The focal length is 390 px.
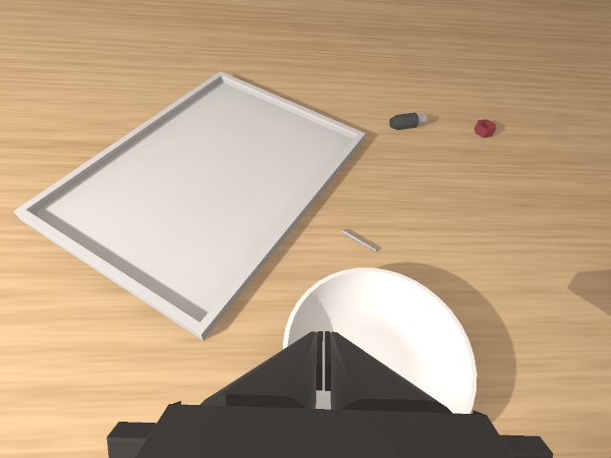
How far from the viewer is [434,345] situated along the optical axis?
10.61 inches

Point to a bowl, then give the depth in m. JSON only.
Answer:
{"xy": [392, 331], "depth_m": 0.280}

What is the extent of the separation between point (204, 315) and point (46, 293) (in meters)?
0.117

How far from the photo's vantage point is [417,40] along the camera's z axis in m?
0.564

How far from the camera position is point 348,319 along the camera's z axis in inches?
11.11

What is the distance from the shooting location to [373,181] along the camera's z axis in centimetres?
37.8

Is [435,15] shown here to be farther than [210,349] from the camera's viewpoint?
Yes

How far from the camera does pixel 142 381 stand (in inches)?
9.80

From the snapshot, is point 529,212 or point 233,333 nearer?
point 233,333

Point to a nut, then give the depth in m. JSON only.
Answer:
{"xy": [484, 128], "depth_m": 0.429}

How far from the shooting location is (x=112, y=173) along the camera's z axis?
35.3 cm

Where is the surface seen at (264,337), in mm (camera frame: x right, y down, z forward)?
(-29, 77, 273)

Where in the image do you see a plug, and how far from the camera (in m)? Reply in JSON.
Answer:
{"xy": [407, 121], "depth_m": 0.420}

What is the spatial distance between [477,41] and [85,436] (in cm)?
65.8

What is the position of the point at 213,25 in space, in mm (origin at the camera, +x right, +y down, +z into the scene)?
(-129, -286, 543)

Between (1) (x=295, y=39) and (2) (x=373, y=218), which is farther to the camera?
(1) (x=295, y=39)

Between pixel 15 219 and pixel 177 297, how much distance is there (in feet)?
0.520

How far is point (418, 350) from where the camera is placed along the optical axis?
27.2 centimetres

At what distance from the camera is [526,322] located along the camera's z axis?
0.297 metres

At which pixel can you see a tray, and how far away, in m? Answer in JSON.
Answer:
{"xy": [195, 197], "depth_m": 0.343}

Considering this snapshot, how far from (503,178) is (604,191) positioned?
0.105m
